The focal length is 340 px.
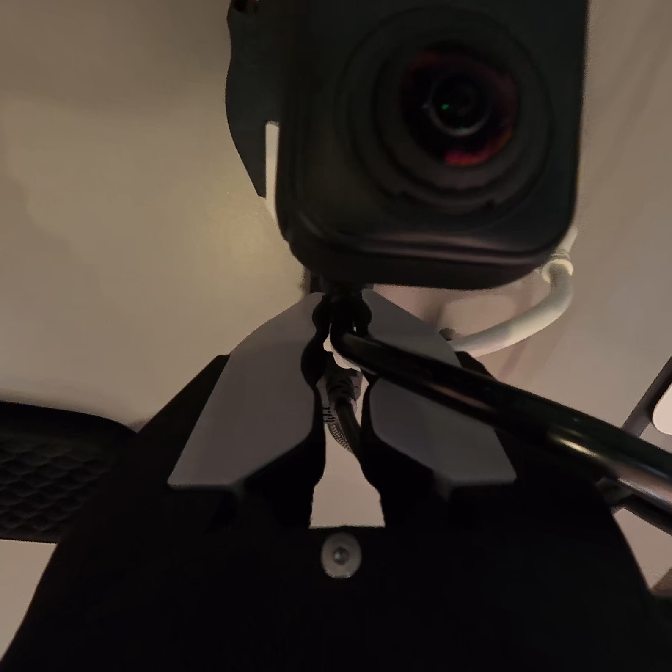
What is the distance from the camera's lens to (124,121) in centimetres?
18.1

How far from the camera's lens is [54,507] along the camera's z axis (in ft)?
0.919

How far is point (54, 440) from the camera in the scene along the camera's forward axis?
0.824 ft

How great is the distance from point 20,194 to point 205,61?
130 mm

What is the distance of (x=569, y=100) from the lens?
0.147 feet

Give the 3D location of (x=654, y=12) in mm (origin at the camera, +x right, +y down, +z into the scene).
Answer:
(169, -171, 164)

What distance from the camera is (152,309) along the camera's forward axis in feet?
0.757

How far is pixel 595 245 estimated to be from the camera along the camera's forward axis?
0.221m

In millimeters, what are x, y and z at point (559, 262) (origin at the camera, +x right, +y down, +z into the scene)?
(115, -38, 168)

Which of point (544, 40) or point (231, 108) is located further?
point (231, 108)

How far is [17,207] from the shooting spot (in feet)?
0.653

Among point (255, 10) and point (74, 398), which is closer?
point (255, 10)

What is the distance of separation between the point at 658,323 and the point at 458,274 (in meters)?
0.300

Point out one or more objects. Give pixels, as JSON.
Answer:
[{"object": "white cord", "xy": [534, 320]}, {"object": "thick black cord", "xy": [512, 404]}]

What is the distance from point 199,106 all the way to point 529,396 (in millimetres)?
208

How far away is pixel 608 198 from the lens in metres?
0.207

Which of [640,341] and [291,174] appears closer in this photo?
[291,174]

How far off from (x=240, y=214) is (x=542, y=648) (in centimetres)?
21.4
